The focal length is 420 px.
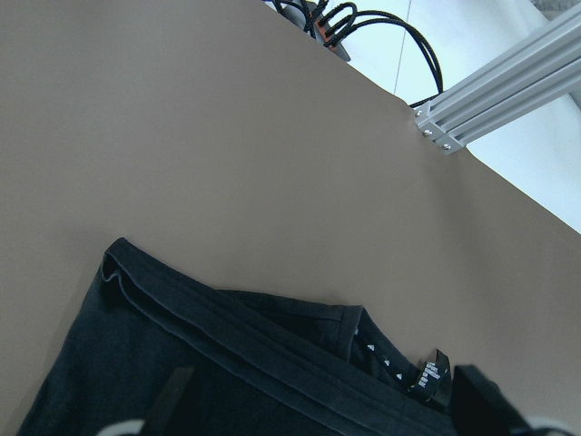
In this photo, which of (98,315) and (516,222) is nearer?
(98,315)

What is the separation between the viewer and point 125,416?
259 mm

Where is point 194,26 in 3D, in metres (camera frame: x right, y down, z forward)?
(-0.087, -0.176, 0.384)

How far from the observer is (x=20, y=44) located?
30.1 centimetres

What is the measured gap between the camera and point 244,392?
0.988 feet

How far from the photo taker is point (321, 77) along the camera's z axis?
44.9 centimetres

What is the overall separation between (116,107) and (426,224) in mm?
325

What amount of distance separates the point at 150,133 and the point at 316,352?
21.6cm

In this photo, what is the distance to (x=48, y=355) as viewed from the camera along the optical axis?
0.808 ft

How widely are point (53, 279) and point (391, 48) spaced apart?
2.014 feet

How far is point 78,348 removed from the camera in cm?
25.6

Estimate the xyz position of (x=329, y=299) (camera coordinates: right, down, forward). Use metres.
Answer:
(0.033, 0.068, 0.367)

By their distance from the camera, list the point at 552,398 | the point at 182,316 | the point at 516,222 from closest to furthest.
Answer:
the point at 182,316 < the point at 552,398 < the point at 516,222

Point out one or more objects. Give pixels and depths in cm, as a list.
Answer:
- cloth (227, 373): 30.0 cm

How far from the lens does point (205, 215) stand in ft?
1.083

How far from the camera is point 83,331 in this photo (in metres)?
0.260

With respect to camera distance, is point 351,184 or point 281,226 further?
point 351,184

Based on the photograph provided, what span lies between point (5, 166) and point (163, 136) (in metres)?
0.110
